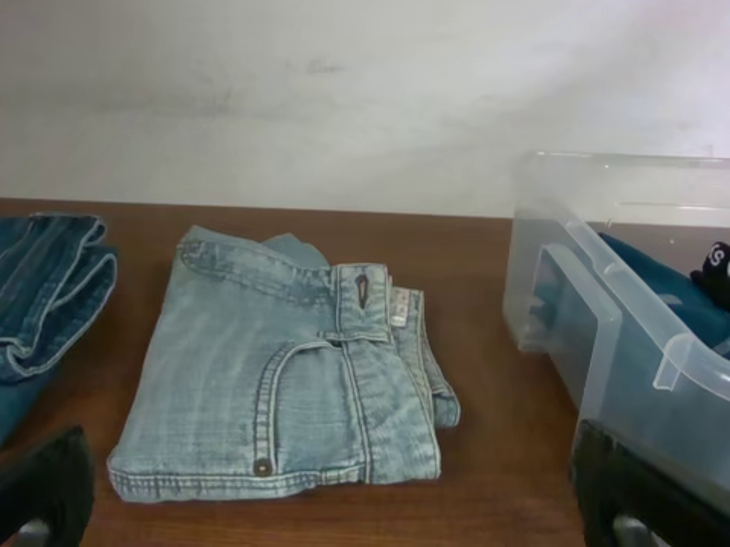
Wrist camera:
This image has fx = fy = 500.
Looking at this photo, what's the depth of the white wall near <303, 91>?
About 56.5 centimetres from the camera.

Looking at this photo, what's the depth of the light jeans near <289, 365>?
About 30.5 centimetres from the camera.

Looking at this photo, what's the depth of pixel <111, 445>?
About 29.4 centimetres from the camera.

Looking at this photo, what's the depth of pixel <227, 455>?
About 25.1 centimetres from the camera.

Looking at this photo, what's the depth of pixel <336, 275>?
About 39.4 centimetres from the camera.

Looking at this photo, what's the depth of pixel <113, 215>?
About 59.3 centimetres from the camera.

